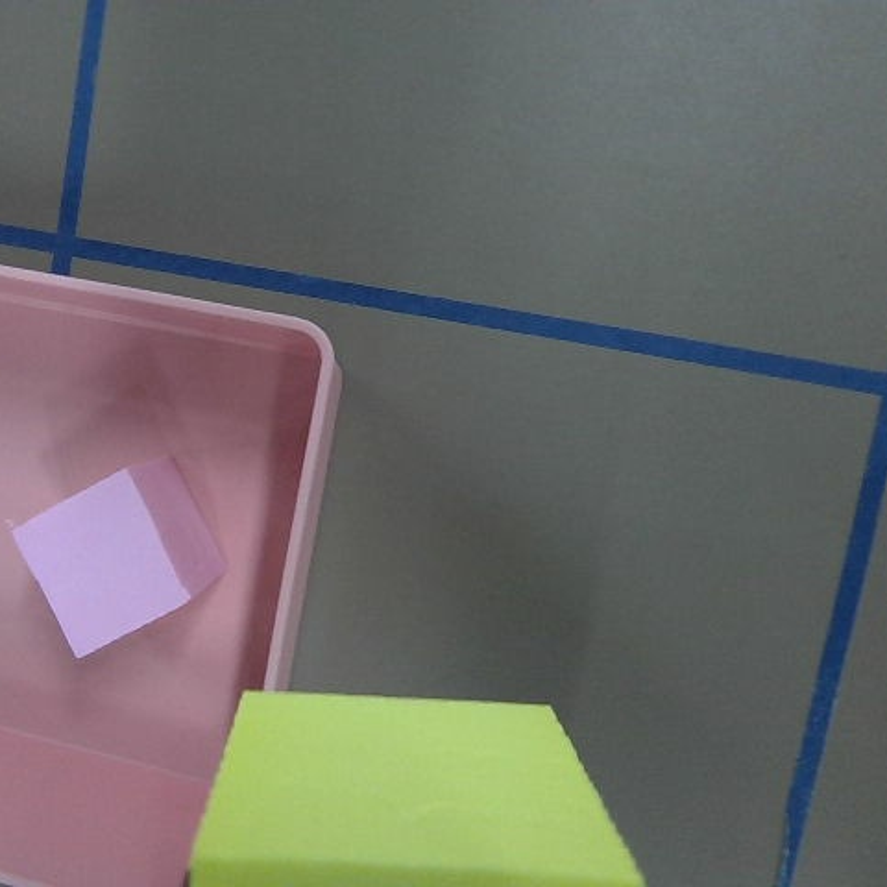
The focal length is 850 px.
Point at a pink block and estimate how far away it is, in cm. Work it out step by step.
Pixel: (121, 553)
Opposite edges: (45, 593), (199, 513)
Apparent size = √((199 - 45)² + (593 - 513)²) = 174 px
Real size ≈ 8.0 cm
Depth = focal length · real size / apparent size = 850 · 8.0 / 174 = 39.1 cm
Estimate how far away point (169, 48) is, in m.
0.418
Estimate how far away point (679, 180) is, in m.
0.385
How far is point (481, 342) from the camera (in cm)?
40.2
